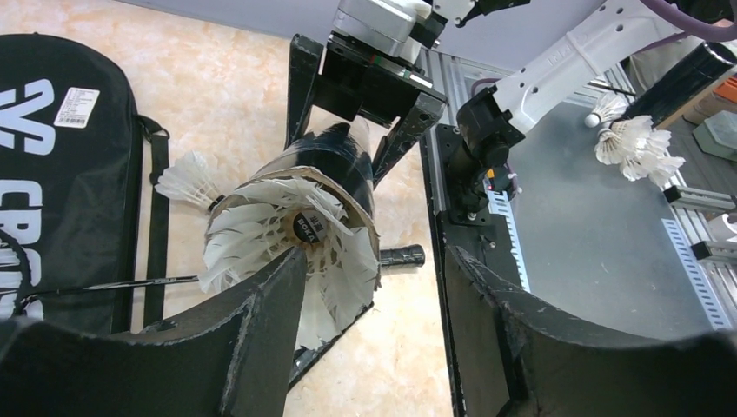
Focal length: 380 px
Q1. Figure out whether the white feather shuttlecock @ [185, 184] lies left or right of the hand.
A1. Left

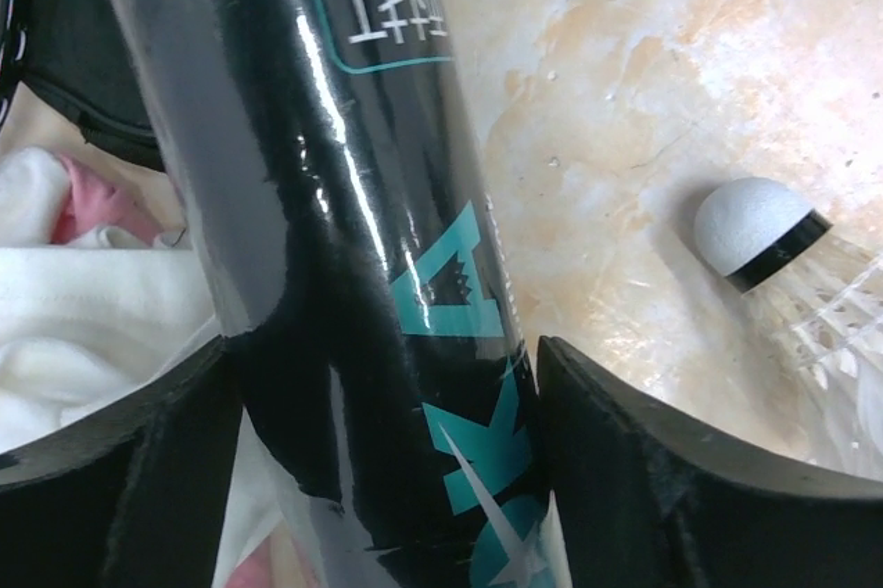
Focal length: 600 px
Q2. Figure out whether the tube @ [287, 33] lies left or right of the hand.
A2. Left

